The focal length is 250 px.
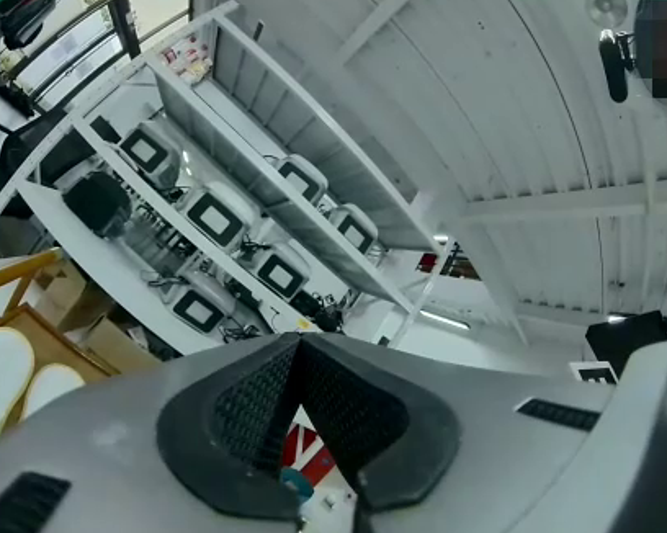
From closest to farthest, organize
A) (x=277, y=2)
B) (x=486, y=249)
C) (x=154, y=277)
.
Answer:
(x=154, y=277) → (x=277, y=2) → (x=486, y=249)

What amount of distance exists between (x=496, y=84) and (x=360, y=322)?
193.4 centimetres

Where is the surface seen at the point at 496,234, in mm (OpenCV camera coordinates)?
(1845, -294, 2607)

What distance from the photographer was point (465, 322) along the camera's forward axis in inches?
183.36

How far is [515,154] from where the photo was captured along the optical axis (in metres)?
1.661

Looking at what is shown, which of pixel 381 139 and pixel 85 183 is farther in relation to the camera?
pixel 381 139

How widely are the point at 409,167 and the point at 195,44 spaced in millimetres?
1898

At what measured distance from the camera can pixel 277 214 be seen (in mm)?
1529

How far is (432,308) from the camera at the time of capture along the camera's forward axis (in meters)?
5.503

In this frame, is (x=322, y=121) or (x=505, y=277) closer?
(x=322, y=121)

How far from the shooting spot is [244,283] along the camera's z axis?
3.260 feet

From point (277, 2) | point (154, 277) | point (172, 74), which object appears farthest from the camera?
point (277, 2)

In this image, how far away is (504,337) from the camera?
13.931 feet

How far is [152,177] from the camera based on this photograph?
0.906 metres

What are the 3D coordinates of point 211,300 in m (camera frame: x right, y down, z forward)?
(-0.577, 0.179, 1.116)

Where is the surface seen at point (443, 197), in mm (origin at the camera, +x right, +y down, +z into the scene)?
(1082, -636, 2276)

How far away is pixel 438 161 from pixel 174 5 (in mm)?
6571

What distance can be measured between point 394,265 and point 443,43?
1.672m

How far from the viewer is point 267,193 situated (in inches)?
52.37

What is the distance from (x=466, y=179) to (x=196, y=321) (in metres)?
2.505

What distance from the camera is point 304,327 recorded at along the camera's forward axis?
3.761ft

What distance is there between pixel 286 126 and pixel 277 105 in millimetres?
166
